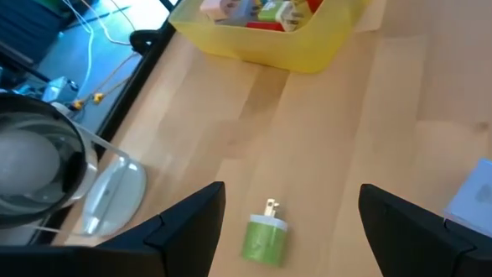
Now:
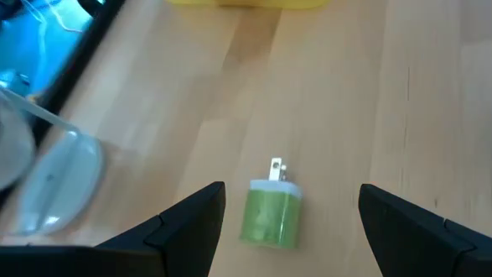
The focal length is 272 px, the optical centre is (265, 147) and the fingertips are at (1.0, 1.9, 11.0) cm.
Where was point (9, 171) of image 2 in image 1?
[84, 187]
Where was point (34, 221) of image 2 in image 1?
[94, 226]
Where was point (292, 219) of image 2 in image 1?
[278, 246]
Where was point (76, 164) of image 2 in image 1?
[126, 184]
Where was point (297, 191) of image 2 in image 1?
[283, 226]
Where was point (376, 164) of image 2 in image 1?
[343, 209]
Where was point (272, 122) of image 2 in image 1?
[273, 168]
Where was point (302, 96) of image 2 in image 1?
[297, 149]
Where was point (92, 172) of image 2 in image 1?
[138, 191]
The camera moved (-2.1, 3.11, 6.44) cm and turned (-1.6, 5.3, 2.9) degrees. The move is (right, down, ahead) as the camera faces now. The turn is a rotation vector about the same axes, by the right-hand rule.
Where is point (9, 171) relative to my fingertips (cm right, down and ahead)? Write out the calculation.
Match in image 1: (84, 187)
Lens distortion: small
Without the rotation = (84, 187) rotated by (1.6, -5.3, -2.9) degrees = (48, 192)
Disparity in x = 48 - 9 = 39 px
Pixels from centre = 48 - 265 = -217 px
Depth = (focal length · move right - pixels from centre · move ahead) / disparity = (272 · (-2.1) - (-217) · 6.44) / 39 = (-571.2 - (-1397.48)) / 39 = 826.28 / 39 = 21.2 cm
Right of the camera ≈ -20.2 cm
Down from the camera ≈ 1.9 cm
From the fingertips = (right, down, depth) - fingertips = (-20.2, 1.9, 21.2) - (1.0, 1.9, 11.0) = (-21.2, 0.0, 10.2) cm
Is that point where the fingertips would close? no
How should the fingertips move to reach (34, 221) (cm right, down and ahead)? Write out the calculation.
Match in image 1: (94, 226)
Lens distortion: small
Without the rotation = (94, 226) rotated by (1.6, -5.3, -2.9) degrees = (63, 232)
Disparity in x = 63 - 34 = 29 px
Pixels from centre = 63 - 265 = -202 px
Depth = (focal length · move right - pixels from centre · move ahead) / disparity = (272 · (-2.1) - (-202) · 6.44) / 29 = (-571.2 - (-1300.88)) / 29 = 729.68 / 29 = 25.2 cm
Right of the camera ≈ -21.7 cm
Down from the camera ≈ 6.9 cm
From the fingertips = (right, down, depth) - fingertips = (-21.7, 6.9, 25.2) - (1.0, 1.9, 11.0) = (-22.7, 5.0, 14.2) cm
Is that point where the fingertips would close? no
